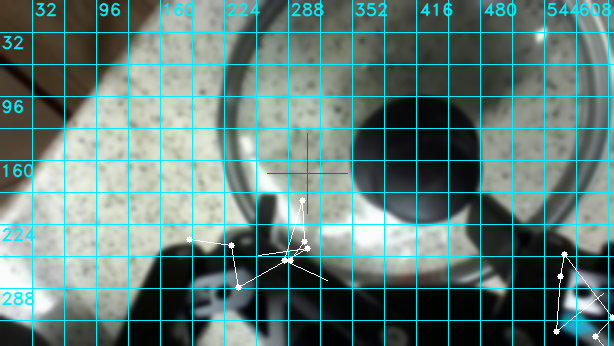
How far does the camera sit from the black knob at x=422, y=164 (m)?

Approx. 0.131 m

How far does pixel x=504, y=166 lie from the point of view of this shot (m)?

Approx. 0.190 m

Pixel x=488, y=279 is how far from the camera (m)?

Approx. 0.210 m

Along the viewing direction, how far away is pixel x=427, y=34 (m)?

Approx. 0.169 m

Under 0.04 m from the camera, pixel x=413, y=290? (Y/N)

N

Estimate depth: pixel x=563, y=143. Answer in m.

Approx. 0.184 m

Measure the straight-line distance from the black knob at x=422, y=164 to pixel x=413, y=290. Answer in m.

Approx. 0.052 m

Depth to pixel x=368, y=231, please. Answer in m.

Approx. 0.210 m

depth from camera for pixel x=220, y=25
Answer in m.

Approx. 0.175 m

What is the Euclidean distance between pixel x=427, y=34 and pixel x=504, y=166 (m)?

Approx. 0.082 m

